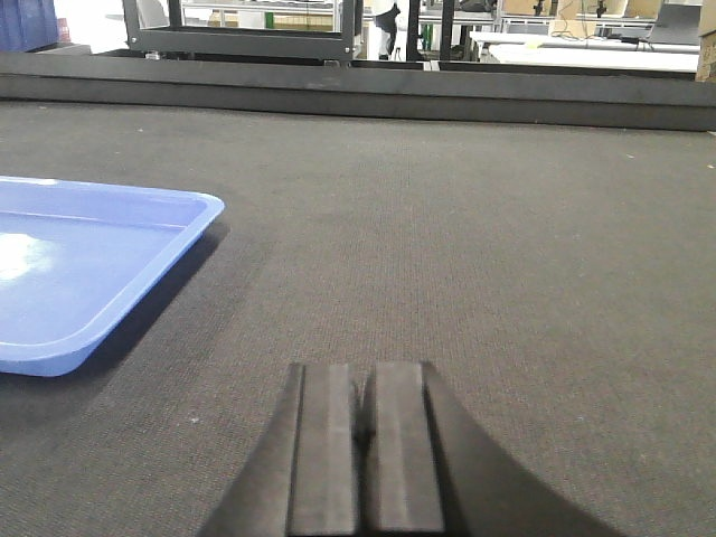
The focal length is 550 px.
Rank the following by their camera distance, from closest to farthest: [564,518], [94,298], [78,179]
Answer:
[564,518]
[94,298]
[78,179]

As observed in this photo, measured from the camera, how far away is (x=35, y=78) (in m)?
0.93

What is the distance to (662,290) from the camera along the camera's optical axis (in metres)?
0.44

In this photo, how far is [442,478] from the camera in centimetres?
7.9

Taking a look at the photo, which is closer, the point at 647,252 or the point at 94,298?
the point at 94,298

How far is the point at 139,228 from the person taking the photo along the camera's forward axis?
19.84 inches

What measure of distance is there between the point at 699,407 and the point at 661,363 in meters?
0.04

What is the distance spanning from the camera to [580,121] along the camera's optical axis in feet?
3.02

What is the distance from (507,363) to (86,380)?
25.2 cm

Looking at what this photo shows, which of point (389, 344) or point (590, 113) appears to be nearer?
point (389, 344)

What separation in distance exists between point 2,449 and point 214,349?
0.12 m

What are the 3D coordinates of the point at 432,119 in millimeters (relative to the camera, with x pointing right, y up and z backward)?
(126, 221, -934)

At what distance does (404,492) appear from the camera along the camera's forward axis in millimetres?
78

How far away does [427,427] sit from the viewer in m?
0.09

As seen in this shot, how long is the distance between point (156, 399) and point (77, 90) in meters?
0.81

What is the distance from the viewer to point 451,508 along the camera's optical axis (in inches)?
2.82

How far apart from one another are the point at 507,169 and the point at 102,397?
558 mm

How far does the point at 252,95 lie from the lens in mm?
934

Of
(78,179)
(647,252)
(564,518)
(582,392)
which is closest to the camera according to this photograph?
(564,518)

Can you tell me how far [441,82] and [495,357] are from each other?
64.7 centimetres

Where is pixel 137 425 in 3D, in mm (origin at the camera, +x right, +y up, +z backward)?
(-115, -92, -291)

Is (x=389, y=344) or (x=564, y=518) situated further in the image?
(x=389, y=344)

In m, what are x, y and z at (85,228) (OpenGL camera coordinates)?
(-0.244, 0.019, -0.501)
